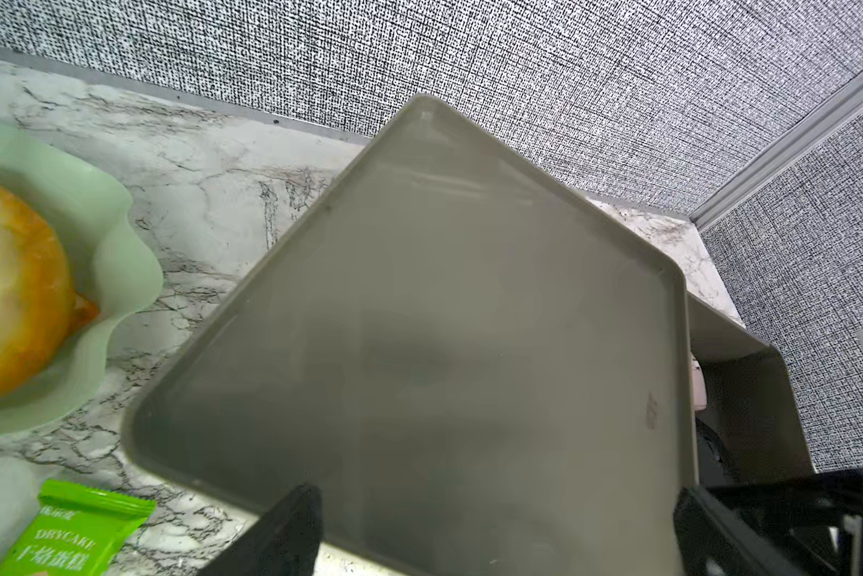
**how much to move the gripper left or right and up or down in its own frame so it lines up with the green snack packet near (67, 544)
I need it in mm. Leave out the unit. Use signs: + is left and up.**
233, -120

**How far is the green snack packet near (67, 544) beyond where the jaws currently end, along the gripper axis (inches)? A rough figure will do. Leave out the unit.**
2

